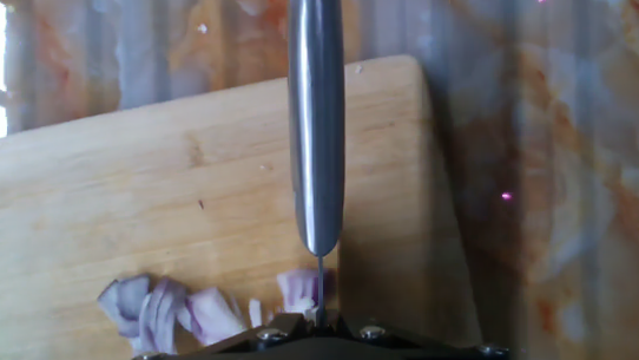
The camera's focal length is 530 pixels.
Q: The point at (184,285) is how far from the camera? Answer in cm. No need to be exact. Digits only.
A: 29
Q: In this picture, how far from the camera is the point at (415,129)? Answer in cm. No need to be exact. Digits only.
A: 28
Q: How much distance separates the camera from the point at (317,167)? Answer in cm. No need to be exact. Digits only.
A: 16
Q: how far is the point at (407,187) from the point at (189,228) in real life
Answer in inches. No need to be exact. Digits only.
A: 5
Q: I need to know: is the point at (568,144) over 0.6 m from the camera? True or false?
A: False
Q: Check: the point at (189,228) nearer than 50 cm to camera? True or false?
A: True
